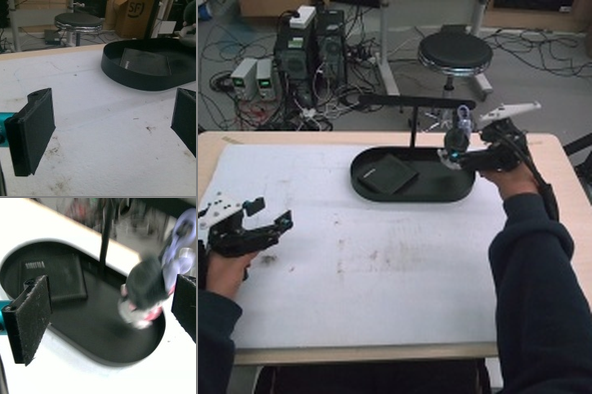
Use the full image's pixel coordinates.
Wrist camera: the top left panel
the tray at (145, 80) depth: 288 mm
the tray at (145, 80) to the spot at (81, 19) straight line: 1008 mm
distance camera to the spot at (152, 105): 268 mm
farther one between the spot at (95, 164) and the spot at (48, 64): The spot at (48, 64)
range the spot at (48, 64) to the spot at (123, 71): 144 mm
the spot at (98, 39) range from camera: 2496 mm
the spot at (149, 180) or the spot at (123, 71) in front: The spot at (149, 180)
